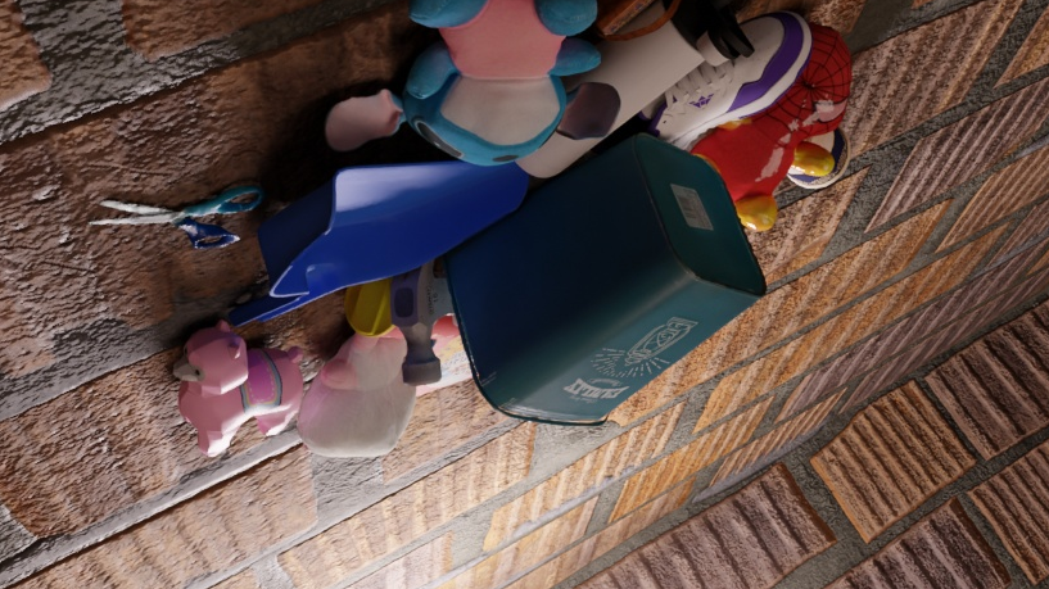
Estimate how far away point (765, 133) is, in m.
1.144
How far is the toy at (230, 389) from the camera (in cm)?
106.6
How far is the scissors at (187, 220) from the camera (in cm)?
87.5
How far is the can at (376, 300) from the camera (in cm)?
113.9
